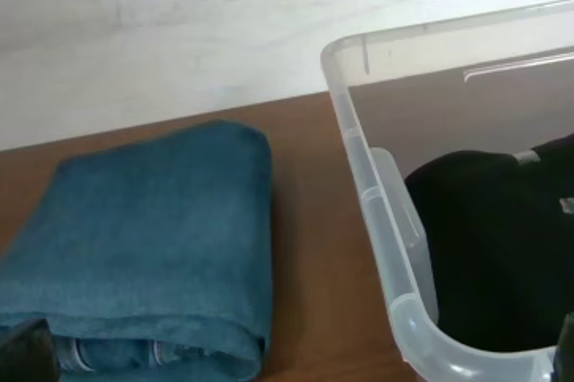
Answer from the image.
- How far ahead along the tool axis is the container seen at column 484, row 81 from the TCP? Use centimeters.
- 29cm
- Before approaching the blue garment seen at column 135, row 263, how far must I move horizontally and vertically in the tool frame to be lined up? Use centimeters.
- left: 11cm, down: 12cm
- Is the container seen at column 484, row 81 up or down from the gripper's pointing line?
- down
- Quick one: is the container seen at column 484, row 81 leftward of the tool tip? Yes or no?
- no
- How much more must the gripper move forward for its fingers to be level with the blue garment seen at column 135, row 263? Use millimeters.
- 186mm
